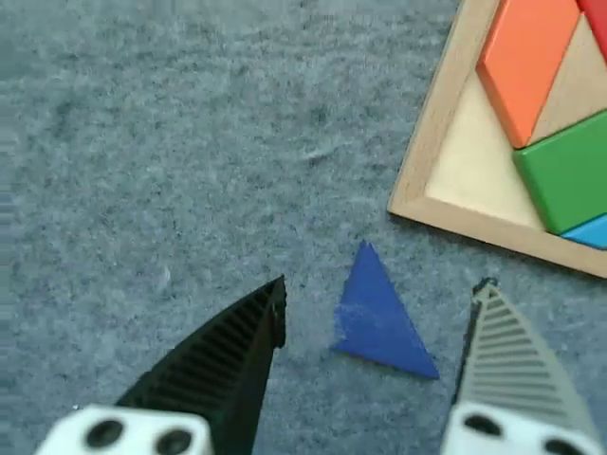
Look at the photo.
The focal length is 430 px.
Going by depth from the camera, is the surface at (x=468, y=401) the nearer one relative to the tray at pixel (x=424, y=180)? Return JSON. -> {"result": true}
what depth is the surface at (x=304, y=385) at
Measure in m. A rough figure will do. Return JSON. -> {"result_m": 0.18}
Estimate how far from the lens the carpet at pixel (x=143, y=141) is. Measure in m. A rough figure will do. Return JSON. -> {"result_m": 0.17}
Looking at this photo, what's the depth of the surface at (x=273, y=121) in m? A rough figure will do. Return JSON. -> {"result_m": 0.17}
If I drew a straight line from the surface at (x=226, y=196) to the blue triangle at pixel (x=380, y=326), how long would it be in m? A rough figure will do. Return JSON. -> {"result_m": 0.08}
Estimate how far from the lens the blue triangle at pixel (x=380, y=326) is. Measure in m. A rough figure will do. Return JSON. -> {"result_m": 0.17}
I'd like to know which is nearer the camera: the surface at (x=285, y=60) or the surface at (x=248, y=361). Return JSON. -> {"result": "surface at (x=248, y=361)"}
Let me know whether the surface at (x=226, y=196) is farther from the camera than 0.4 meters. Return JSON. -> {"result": false}
